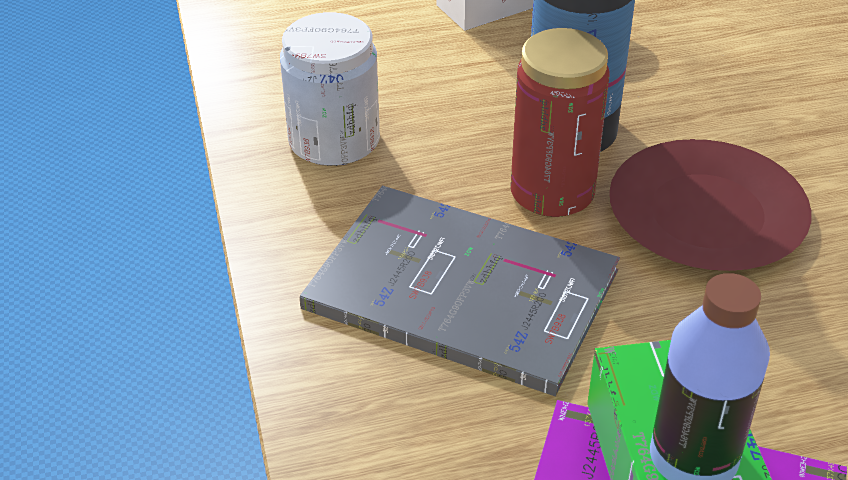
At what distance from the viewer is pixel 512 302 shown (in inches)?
38.51

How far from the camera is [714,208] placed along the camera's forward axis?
1.08 meters

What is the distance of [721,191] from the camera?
1.09m

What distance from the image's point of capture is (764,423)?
907 millimetres

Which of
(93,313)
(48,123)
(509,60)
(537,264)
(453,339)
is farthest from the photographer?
(48,123)

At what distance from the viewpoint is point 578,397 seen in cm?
92.5

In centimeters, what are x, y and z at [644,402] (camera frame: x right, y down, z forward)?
(14.5, 10.7, 80.1)

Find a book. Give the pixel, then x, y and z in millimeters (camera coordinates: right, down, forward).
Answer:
[464,288], at (33, 39, 990)

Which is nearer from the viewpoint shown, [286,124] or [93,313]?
[286,124]

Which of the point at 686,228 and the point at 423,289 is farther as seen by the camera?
the point at 686,228

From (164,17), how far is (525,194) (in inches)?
73.38

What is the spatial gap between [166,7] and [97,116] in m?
0.41

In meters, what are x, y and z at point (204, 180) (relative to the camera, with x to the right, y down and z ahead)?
(-0.418, -0.113, 2.327)

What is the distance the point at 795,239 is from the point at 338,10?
556 millimetres

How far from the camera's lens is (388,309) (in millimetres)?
973

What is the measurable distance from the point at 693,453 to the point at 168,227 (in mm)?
1635

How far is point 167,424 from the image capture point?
74.74 inches

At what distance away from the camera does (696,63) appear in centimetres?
124.5
